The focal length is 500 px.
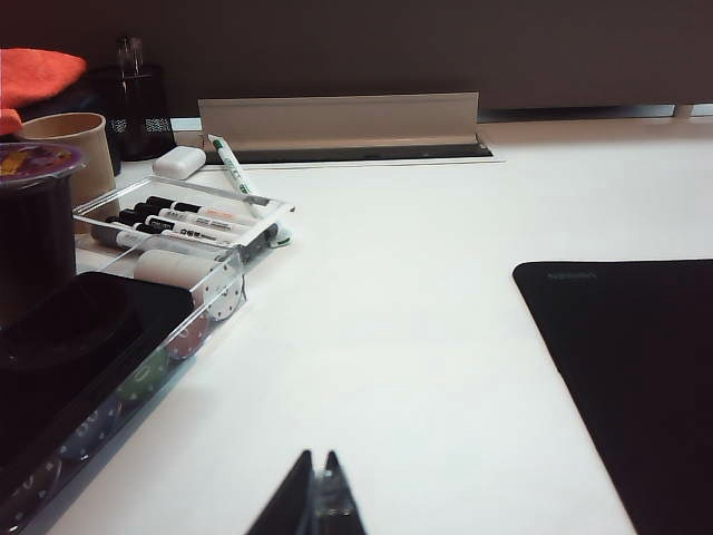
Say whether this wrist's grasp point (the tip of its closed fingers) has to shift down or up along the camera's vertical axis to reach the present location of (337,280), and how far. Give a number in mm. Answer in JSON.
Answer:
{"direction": "up", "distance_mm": 29}

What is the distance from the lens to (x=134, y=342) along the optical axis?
0.26 m

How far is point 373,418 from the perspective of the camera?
11.07 inches

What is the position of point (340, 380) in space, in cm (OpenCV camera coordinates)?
(-1.6, 6.8, 30.6)

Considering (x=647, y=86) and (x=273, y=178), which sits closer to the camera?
(x=273, y=178)

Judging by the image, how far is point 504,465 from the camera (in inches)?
10.02

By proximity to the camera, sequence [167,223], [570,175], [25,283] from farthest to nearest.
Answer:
[570,175]
[167,223]
[25,283]

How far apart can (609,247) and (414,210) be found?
0.18 m

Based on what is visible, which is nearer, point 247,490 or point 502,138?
point 247,490

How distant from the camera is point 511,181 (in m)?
0.56

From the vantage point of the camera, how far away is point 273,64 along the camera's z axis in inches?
26.07

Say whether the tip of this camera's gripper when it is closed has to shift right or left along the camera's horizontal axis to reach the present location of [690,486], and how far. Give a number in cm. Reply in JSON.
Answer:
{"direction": "right", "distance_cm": 16.2}

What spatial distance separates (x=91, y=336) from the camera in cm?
26.4

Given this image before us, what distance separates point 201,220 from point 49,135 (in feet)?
0.51

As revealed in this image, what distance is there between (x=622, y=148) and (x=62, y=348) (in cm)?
63.1

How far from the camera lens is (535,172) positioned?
577 mm

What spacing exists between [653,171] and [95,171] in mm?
576

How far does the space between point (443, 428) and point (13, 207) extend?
27.4cm

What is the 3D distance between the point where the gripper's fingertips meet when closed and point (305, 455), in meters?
0.16

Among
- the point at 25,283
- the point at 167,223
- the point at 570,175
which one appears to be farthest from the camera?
the point at 570,175

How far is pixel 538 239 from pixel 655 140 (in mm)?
332

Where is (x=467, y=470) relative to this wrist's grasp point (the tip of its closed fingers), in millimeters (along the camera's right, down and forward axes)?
(60, 63, 157)

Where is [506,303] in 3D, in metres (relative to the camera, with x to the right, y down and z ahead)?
(0.102, 0.025, 0.368)

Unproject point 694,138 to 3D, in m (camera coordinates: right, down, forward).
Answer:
(0.426, -0.169, 0.659)

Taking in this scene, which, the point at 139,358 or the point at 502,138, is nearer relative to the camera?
the point at 139,358

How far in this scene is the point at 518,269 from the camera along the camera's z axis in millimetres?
400

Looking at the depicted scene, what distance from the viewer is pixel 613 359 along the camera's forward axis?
31.3 cm
